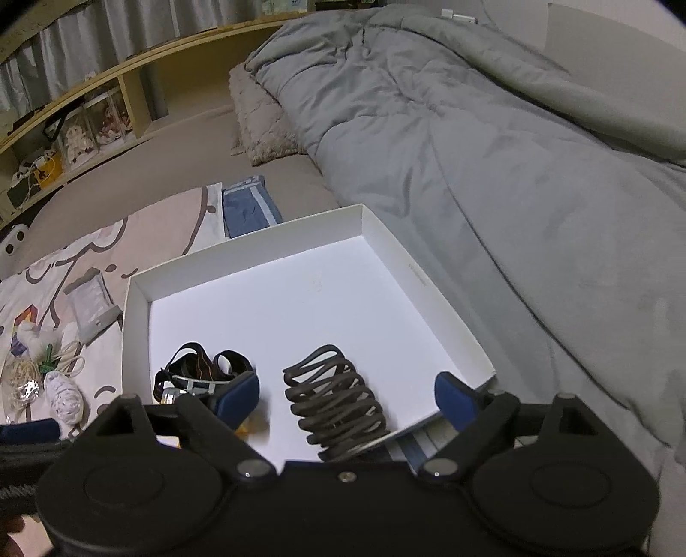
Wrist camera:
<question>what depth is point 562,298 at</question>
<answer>207 mm.</answer>
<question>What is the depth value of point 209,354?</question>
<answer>311 mm.</answer>
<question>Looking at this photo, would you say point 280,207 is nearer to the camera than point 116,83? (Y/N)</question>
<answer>Y.</answer>
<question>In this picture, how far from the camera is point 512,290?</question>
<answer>259 mm.</answer>
